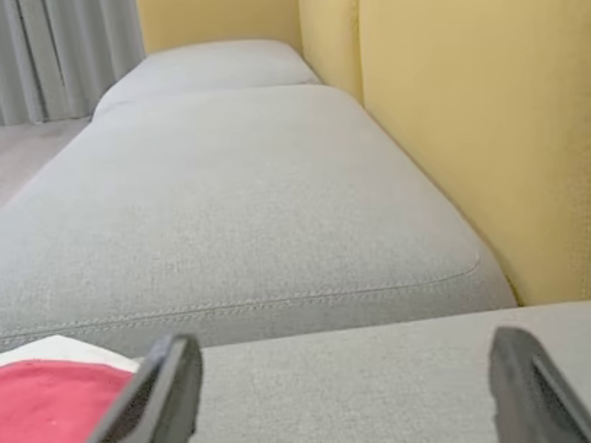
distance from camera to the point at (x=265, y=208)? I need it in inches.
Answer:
28.1 inches
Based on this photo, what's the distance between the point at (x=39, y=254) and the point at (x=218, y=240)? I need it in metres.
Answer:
0.165 metres
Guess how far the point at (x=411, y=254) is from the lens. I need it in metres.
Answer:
0.631 metres
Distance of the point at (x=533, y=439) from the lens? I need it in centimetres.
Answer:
8.1 centimetres
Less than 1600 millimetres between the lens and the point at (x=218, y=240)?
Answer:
yes
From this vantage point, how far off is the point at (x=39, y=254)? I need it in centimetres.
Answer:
67.2 centimetres
